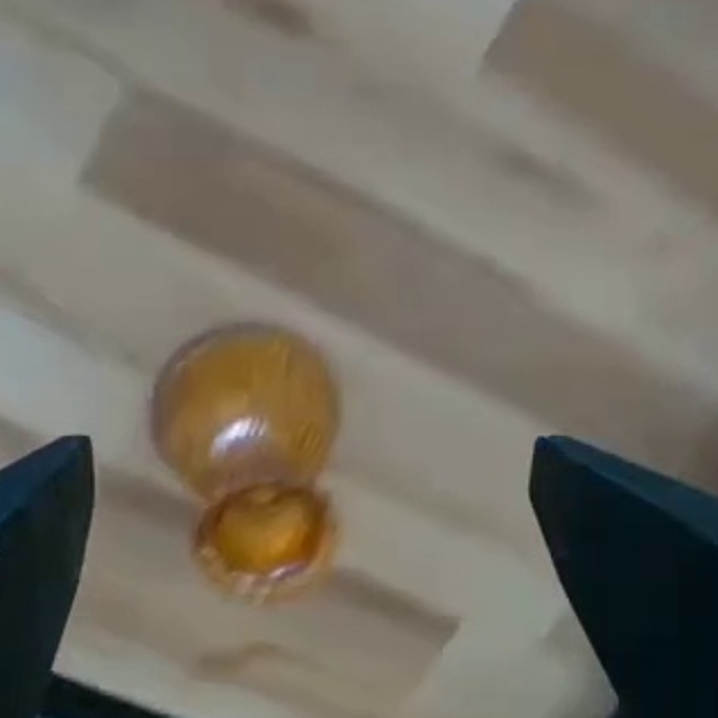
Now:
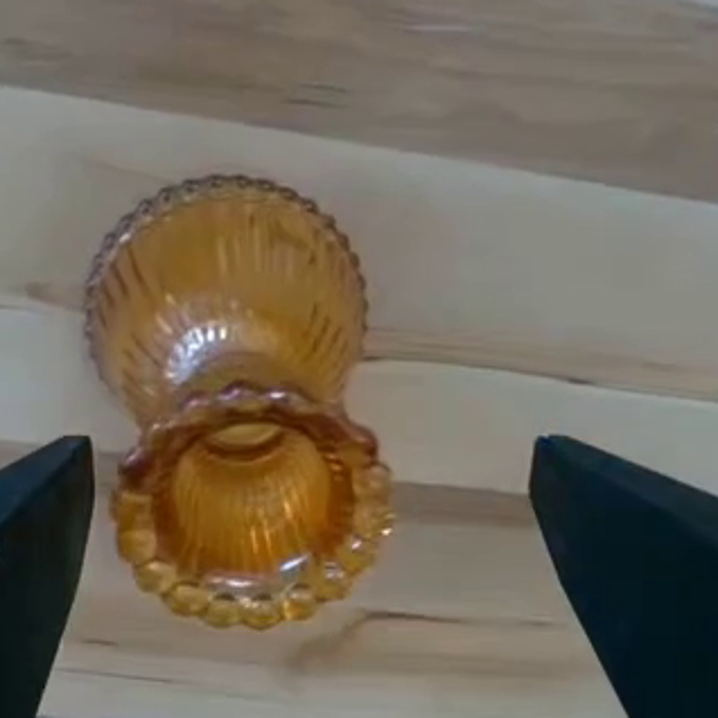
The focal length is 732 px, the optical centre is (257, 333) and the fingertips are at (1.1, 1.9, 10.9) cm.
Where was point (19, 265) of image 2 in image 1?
[127, 339]
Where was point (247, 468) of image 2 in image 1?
[260, 514]
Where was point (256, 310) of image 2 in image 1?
[280, 422]
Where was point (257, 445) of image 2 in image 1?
[267, 502]
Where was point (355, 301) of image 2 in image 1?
[333, 427]
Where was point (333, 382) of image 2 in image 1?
[309, 479]
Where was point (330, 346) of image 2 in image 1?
[314, 452]
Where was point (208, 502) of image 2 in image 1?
[243, 526]
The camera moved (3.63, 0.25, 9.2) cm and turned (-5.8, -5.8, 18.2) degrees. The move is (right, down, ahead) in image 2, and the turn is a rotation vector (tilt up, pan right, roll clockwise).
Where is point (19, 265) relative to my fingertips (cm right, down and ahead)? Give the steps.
Match in image 1: (127, 339)
Lens distortion: small
Without the rotation = (127, 339) rotated by (5.8, 5.8, -18.2) degrees = (198, 295)
Disparity in x = 198 - 19 = 179 px
Pixels from centre = 198 - 257 = -59 px
Depth = (focal length · move right - pixels from centre · move ahead) / disparity = (732 · 3.63 - (-59) · 9.2) / 179 = (2657.16 - (-542.8)) / 179 = 3199.96 / 179 = 17.9 cm
Right of the camera = (x - centre x) · depth / focal length = (19 - 257) · 17.9 / 732 = -5.8 cm
Down from the camera = (y - centre y) · depth / focal length = (265 - 333) · 17.9 / 732 = -1.7 cm
Offset = (right, down, depth) - fingertips = (-5.8, -1.7, 17.9) - (1.1, 1.9, 10.9) = (-6.9, -3.6, 7.0) cm
Between the fingers? no
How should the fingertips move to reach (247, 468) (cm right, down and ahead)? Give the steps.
Match in image 1: (260, 514)
Lens distortion: small
Without the rotation = (260, 514) rotated by (5.8, 5.8, -18.2) degrees = (377, 418)
Disparity in x = 377 - 247 = 130 px
Pixels from centre = 377 - 257 = 120 px
Depth = (focal length · move right - pixels from centre · move ahead) / disparity = (732 · 3.63 - 120 · 9.2) / 130 = (2657.16 - 1104) / 130 = 1553.16 / 130 = 11.9 cm
Right of the camera = (x - centre x) · depth / focal length = (247 - 257) · 11.9 / 732 = -0.2 cm
Down from the camera = (y - centre y) · depth / focal length = (468 - 333) · 11.9 / 732 = 2.2 cm
Offset = (right, down, depth) - fingertips = (-0.2, 2.2, 11.9) - (1.1, 1.9, 10.9) = (-1.3, 0.3, 1.0) cm
Between the fingers? maybe
